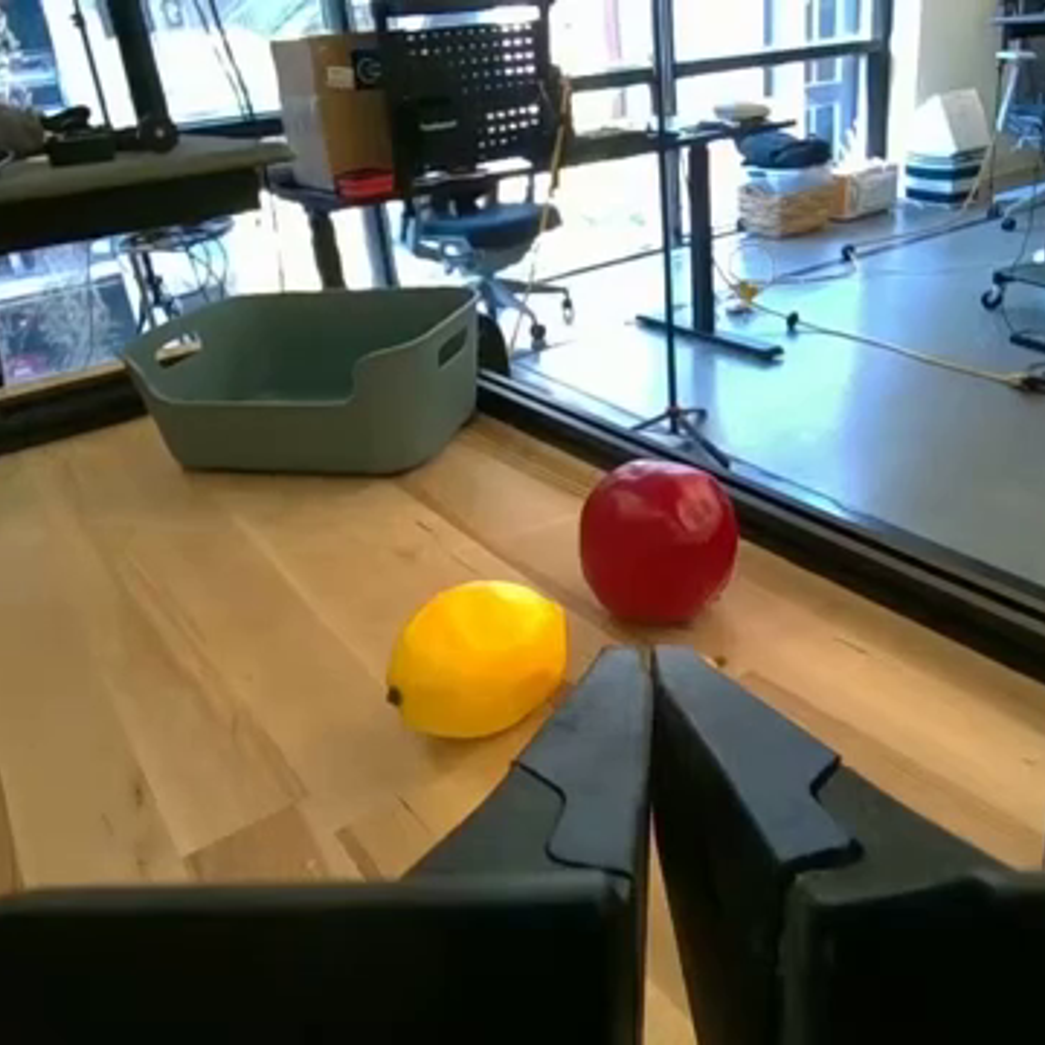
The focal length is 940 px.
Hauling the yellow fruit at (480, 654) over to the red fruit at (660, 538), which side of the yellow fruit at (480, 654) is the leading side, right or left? right
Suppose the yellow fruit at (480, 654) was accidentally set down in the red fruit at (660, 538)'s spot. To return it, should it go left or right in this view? left
